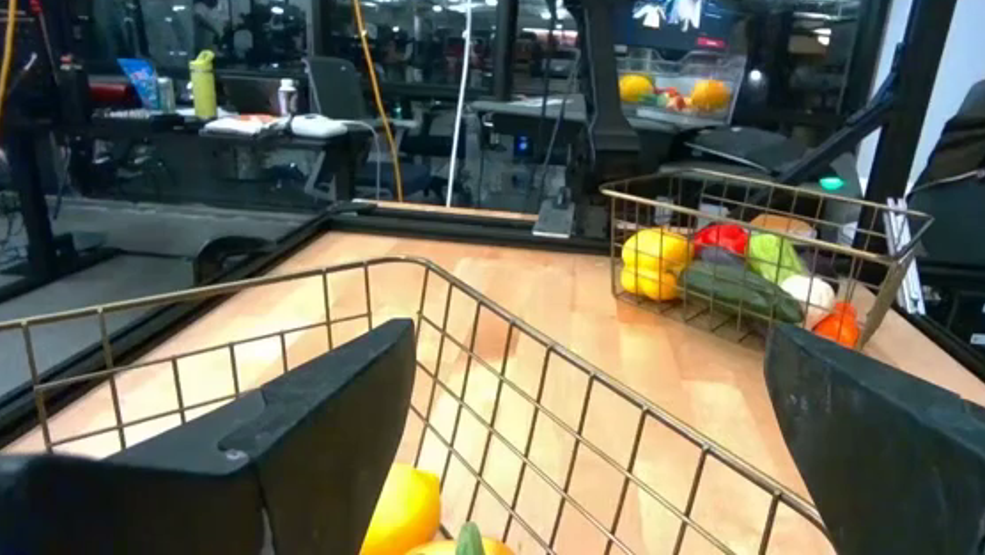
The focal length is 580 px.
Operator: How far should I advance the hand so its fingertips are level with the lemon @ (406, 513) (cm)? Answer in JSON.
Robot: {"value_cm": 11.6}
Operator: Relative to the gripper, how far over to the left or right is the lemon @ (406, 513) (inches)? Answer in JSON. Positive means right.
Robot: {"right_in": -3.0}
